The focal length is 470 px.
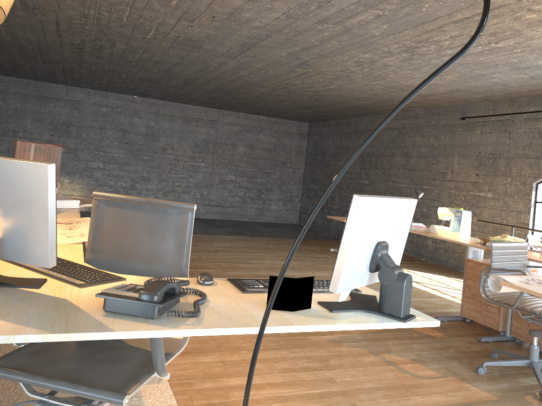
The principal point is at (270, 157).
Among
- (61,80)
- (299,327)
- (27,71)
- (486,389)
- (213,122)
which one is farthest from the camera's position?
(213,122)

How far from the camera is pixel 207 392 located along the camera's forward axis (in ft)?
7.90

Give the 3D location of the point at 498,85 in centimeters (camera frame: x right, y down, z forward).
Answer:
(280, -88, 574)

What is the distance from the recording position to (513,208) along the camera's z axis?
6.20m

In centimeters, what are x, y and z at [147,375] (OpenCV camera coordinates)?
(-39, 69, 148)

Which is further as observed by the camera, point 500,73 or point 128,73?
point 128,73

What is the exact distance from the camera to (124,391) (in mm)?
1363

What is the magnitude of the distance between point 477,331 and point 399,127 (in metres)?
5.04

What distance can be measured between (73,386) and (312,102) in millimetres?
7536

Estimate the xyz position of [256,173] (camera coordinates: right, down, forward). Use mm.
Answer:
(-356, 379, 11441)

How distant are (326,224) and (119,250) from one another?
9028mm

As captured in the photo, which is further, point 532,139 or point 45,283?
point 532,139

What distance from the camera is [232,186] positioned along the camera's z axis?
11205mm

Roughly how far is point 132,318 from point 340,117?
927 centimetres

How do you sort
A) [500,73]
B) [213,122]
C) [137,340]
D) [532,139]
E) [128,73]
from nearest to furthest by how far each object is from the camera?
[137,340] < [500,73] < [532,139] < [128,73] < [213,122]

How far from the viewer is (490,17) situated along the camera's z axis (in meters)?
3.55

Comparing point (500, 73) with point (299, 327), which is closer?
point (299, 327)

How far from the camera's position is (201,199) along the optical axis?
10.9 m

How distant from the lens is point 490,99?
658 centimetres

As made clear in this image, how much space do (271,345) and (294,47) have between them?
308cm

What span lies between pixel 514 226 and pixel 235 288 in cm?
482

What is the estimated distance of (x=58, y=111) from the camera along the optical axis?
31.9 ft

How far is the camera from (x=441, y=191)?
7.42 m
